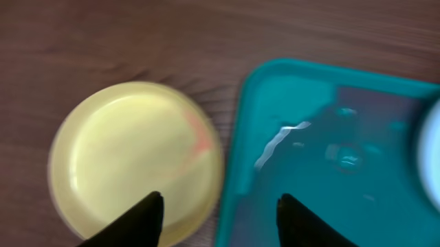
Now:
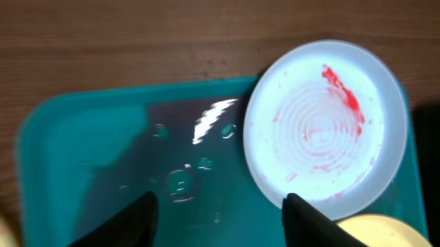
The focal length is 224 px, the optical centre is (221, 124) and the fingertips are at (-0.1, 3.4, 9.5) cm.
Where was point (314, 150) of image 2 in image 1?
out of view
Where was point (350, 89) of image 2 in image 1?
out of view
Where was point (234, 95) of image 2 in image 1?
[413, 98]
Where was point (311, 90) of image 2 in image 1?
out of view
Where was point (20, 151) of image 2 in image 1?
[242, 92]
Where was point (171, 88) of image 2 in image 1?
[366, 77]
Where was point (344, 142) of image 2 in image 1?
out of view
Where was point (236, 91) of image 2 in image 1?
[419, 95]
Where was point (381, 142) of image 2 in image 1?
out of view
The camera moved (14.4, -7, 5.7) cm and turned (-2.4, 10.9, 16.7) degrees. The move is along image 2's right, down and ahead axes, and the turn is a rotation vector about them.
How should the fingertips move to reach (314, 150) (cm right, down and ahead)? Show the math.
Same point in image 1: out of view, so can't triangulate
Depth by eye ≈ 25.0 cm
Right of the camera ≈ 10.5 cm
Down from the camera ≈ 3.0 cm
Offset = (right, down, depth) − fingertips = (10.5, 3.0, 25.0) − (-0.1, 3.4, 9.5) = (10.6, -0.4, 15.5) cm
Is that point where the fingertips would close? no
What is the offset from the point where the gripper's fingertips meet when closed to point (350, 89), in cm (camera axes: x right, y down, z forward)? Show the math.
Same point in image 1: out of view, so can't triangulate
Depth by eye ≈ 24.9 cm
Right of the camera ≈ 14.6 cm
Down from the camera ≈ -3.9 cm
Offset = (right, down, depth) − fingertips = (14.6, -3.9, 24.9) − (-0.1, 3.4, 9.5) = (14.7, -7.3, 15.4) cm
Is that point where the fingertips would close? no
